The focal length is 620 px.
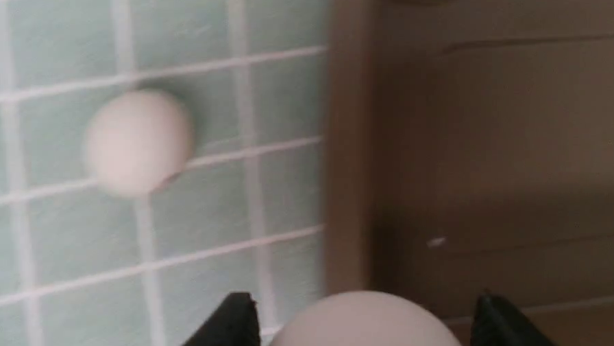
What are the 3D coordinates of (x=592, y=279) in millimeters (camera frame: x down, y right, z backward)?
(53, 142, -300)

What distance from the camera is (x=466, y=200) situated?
0.291 m

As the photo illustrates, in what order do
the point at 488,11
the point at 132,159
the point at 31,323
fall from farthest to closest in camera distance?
the point at 488,11, the point at 31,323, the point at 132,159

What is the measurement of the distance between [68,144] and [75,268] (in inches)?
2.06

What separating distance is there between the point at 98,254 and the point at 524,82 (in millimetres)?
211

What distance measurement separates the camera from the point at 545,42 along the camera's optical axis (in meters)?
0.295

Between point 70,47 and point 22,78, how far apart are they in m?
0.023

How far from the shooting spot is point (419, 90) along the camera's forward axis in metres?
0.288

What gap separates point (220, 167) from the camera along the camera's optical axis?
279 millimetres

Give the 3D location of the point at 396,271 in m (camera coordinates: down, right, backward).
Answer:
(0.046, 0.042, -0.287)

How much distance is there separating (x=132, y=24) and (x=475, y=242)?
0.604ft

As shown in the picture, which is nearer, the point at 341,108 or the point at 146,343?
the point at 341,108

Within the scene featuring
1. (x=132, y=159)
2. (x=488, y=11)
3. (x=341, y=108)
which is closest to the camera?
(x=341, y=108)

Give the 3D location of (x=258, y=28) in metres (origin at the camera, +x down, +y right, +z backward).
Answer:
(-0.064, -0.021, -0.281)

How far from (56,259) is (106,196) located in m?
0.033

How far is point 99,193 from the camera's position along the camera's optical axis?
272 mm

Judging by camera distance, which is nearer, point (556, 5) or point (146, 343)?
point (146, 343)

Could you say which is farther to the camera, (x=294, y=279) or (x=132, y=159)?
(x=294, y=279)

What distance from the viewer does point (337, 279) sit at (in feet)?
0.644

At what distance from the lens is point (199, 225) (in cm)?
27.7

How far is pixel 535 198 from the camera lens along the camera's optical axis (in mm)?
296

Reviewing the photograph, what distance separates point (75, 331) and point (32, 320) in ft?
0.058

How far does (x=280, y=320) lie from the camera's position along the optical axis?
28.1cm
